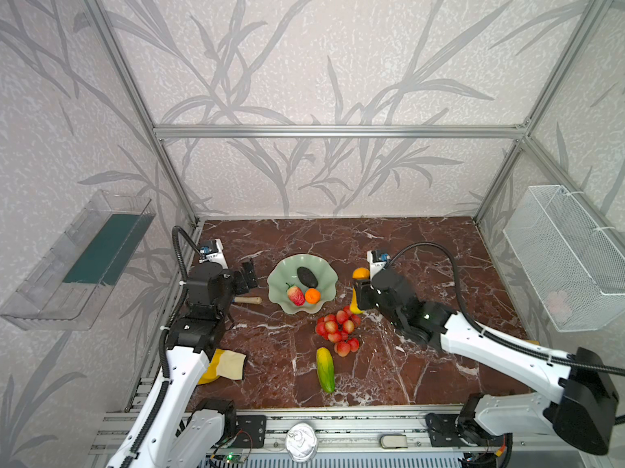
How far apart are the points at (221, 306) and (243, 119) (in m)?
0.629
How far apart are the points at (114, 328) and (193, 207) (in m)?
0.553
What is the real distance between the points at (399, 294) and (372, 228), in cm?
66.4
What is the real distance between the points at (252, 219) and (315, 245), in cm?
30.3
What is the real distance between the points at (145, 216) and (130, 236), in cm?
8.6
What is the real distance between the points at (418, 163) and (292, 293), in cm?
64.8
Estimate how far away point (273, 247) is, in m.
1.144
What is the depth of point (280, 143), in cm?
101.9
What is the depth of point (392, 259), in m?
0.673
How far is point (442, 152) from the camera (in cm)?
106.0
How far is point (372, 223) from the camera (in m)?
1.232
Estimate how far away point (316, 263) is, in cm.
103.3
